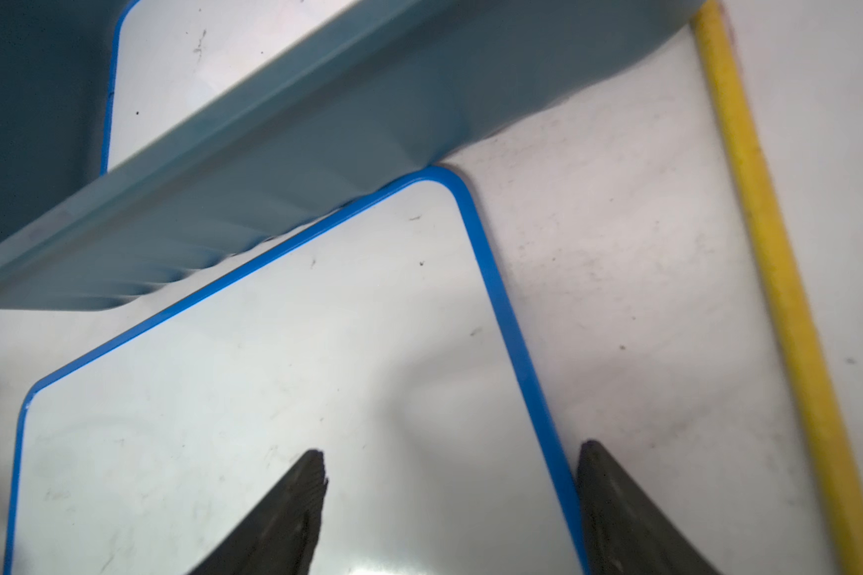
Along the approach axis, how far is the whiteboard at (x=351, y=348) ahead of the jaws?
1.8 inches
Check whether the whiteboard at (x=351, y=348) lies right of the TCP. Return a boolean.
False
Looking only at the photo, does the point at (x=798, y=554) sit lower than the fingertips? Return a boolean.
True
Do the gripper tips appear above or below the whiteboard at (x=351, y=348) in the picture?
Below
